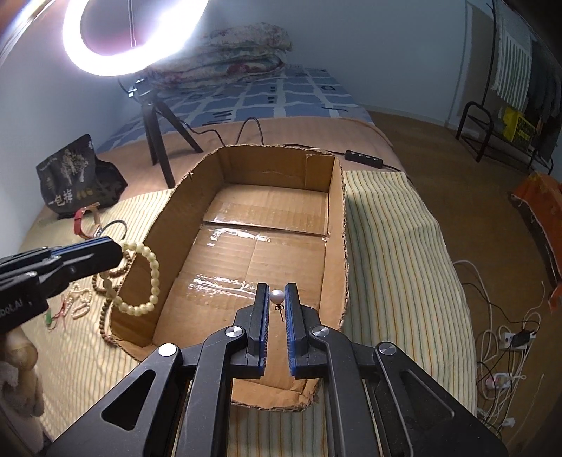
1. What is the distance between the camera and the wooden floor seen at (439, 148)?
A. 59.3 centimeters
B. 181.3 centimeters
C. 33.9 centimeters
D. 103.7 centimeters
D
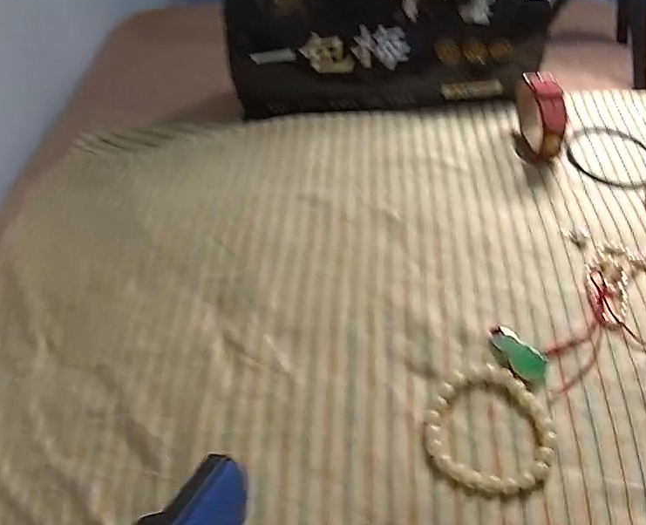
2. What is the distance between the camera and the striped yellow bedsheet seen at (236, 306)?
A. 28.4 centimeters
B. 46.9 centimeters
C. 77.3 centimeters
A
